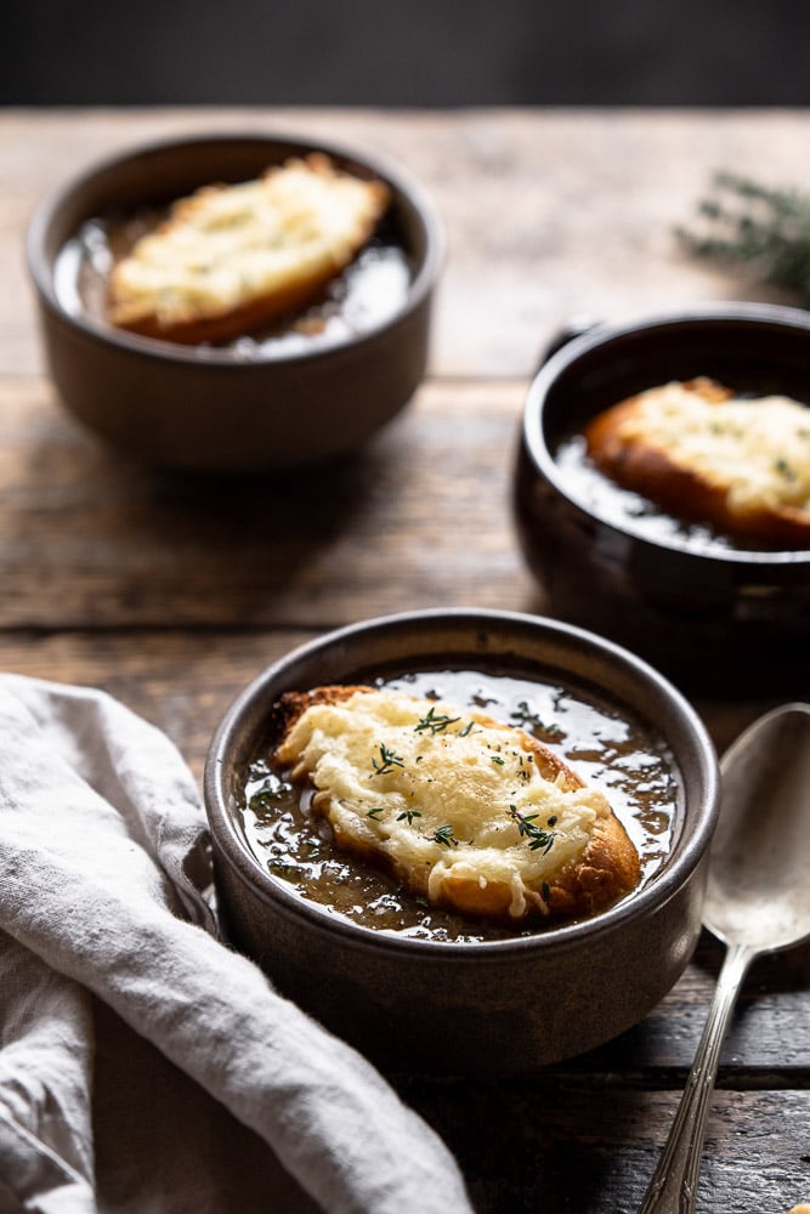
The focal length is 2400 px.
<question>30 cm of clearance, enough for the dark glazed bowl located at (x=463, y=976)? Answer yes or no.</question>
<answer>yes</answer>
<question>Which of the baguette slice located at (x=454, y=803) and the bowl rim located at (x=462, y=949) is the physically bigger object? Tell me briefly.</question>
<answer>The bowl rim, in real size.</answer>
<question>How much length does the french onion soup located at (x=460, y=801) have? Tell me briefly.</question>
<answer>It comes to about 11.0 cm.</answer>
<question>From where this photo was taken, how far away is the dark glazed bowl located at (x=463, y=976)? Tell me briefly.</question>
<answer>It's 57.0 cm away.</answer>
